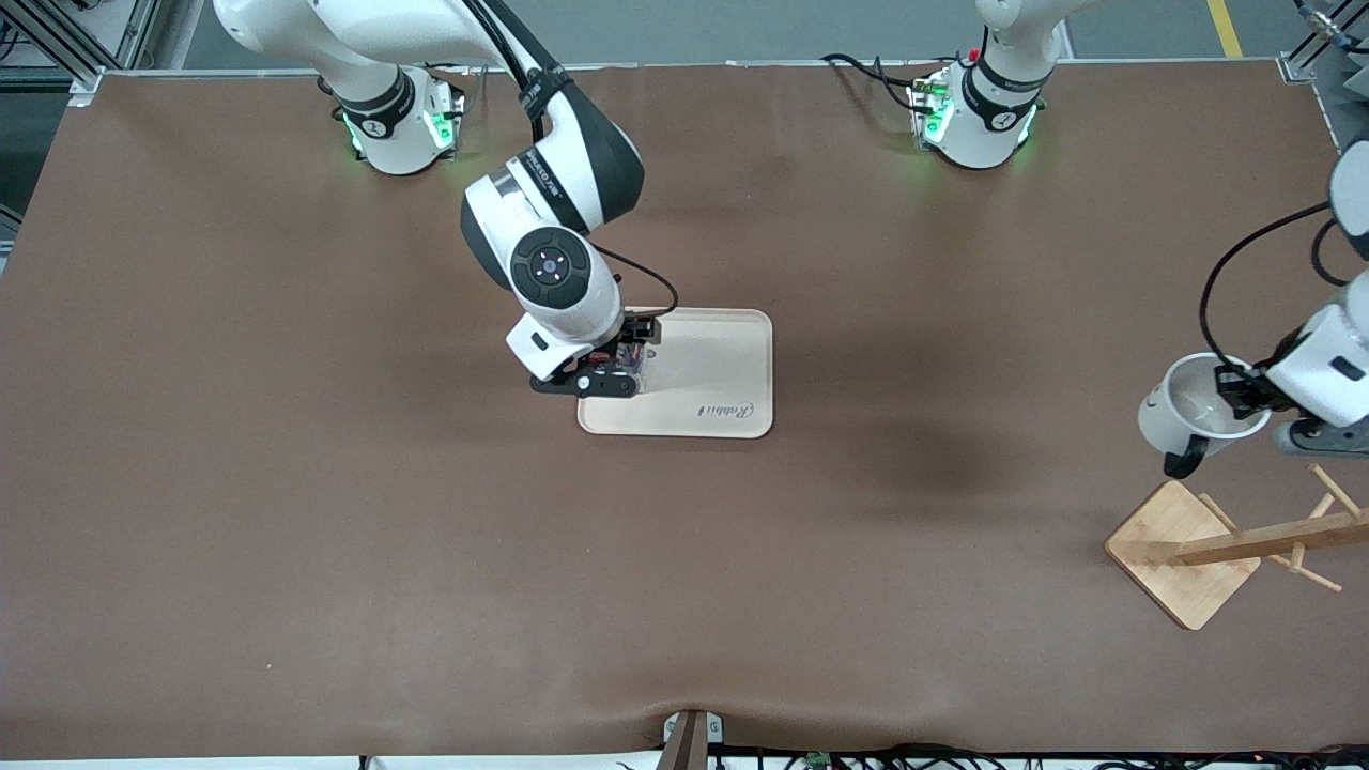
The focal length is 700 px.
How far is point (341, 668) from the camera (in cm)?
99.4
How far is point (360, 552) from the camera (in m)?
1.05
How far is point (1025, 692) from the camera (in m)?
0.96
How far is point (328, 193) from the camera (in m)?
1.27
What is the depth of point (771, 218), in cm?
123.7
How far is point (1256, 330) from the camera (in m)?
1.15
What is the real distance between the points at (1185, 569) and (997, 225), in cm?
60.7
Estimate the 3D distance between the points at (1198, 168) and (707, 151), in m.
0.88
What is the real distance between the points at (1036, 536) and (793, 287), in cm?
53.4
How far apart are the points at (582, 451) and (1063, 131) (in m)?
1.04
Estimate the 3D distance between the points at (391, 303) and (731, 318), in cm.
57.6
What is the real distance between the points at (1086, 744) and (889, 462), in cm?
44.6
